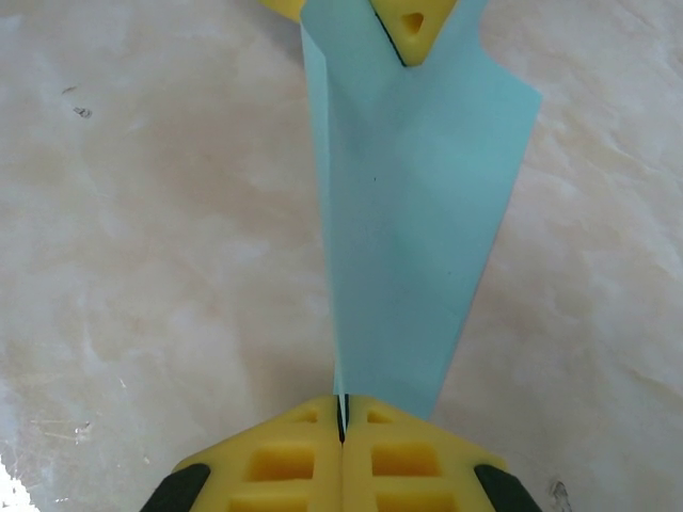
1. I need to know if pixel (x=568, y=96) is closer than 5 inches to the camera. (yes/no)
no
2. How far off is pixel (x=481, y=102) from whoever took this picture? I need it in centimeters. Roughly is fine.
roughly 15 centimeters
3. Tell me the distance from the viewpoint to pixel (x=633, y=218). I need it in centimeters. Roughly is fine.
roughly 15 centimeters
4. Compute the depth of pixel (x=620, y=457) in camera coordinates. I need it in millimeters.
roughly 118 millimeters
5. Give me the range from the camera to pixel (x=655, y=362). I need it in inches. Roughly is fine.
roughly 5 inches
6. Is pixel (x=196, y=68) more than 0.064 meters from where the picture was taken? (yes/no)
yes
